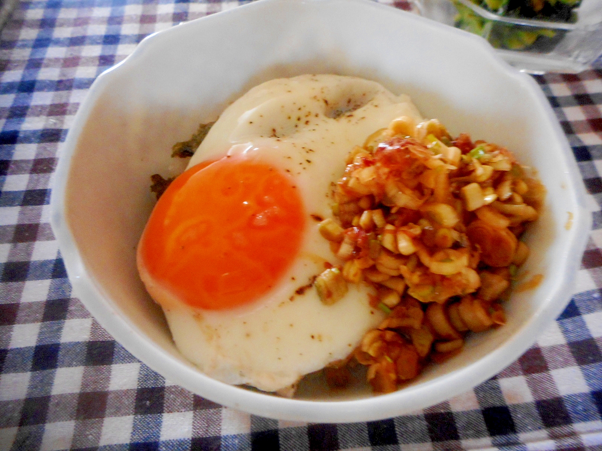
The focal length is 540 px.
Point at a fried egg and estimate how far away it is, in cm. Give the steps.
Pixel: (265, 231)
Edges: (219, 378), (313, 75)
Apparent size = sqrt((313 - 219)^2 + (378 - 75)^2) = 317 px
Actual size ≈ 8.0 cm
Depth = focal length * actual size / apparent size = 540 * 8.0 / 317 = 13.6 cm
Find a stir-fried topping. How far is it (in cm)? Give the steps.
Pixel: (426, 242)
Edges: (389, 391), (462, 133)
Apparent size = sqrt((462 - 389)^2 + (391 - 133)^2) = 268 px
Actual size ≈ 6.4 cm
Depth = focal length * actual size / apparent size = 540 * 6.4 / 268 = 12.9 cm
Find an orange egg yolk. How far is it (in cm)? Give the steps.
Pixel: (224, 233)
Edges: (152, 276), (297, 189)
Apparent size = sqrt((297 - 152)^2 + (276 - 189)^2) = 169 px
Actual size ≈ 4.3 cm
Depth = focal length * actual size / apparent size = 540 * 4.3 / 169 = 13.7 cm
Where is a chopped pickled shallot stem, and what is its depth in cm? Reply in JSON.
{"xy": [330, 286], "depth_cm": 13.1}
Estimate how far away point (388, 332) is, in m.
0.130
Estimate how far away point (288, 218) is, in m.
0.139
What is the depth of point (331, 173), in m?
0.150
